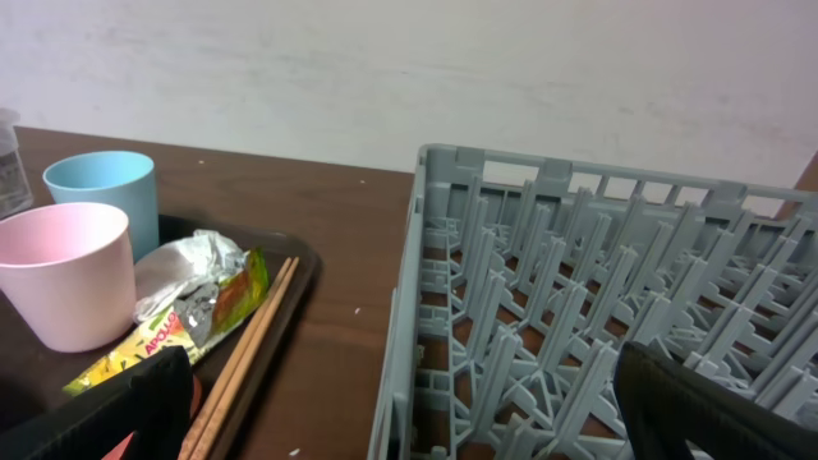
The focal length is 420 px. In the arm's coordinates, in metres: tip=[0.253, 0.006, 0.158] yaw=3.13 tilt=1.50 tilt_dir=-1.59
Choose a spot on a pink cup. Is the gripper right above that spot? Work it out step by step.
Pink cup: at (72, 285)
Where the gripper would land: below the picture
Error right in the picture ≈ -0.191 m
Error up in the picture ≈ 0.129 m
Picture right, in the arm's axes = (cos(yaw), sin(yaw)) = (cos(3.13), sin(3.13)) = (-1.000, 0.012)
Picture up, in the arm's axes = (-sin(yaw), cos(yaw)) = (-0.012, -1.000)
Move = error right * picture right + error up * picture up = -0.191 * (-1.000, 0.012) + 0.129 * (-0.012, -1.000) = (0.189, -0.131) m
New position = tip + move = (0.253, 0.006) + (0.189, -0.131) = (0.442, -0.125) m
Length of the move = sqrt(0.189^2 + (-0.131)^2) = 0.230 m
Lined up (within 0.02 m)? 0.230 >= 0.02, so no
